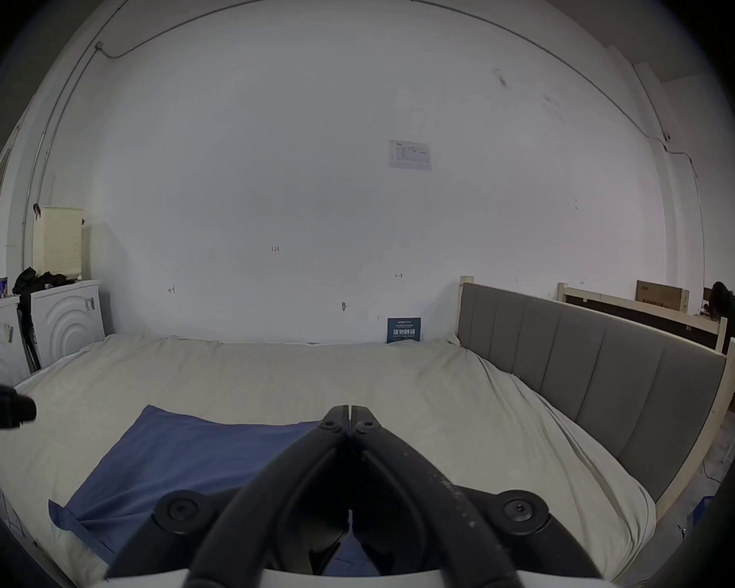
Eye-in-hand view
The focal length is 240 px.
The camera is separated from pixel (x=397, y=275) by one hundred twenty centimetres.
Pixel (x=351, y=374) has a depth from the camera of eighty-two centimetres.
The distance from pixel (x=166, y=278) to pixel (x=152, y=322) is thirty-one centimetres.
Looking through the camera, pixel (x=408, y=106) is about one hundred nine centimetres away.
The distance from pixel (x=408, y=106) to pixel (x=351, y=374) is one hundred thirty-eight centimetres.
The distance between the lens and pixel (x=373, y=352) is one hundred two centimetres.
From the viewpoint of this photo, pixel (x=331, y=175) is one hundred ten centimetres away.
